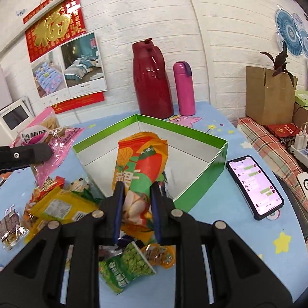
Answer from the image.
Question: distance from camera to the green box located at column 204, row 178, in centimeters? Just the number.
Answer: 20.1

Question: distance from camera to the green pea packet located at column 126, row 267, in centimeters? Just the number.
Answer: 12.8

Question: distance from camera to the phone located at column 255, row 187, in centimeters? Just the number.
Answer: 21.1

Question: distance from camera to the pink flask located at column 183, row 88, in centimeters? Just the number.
Answer: 46.0

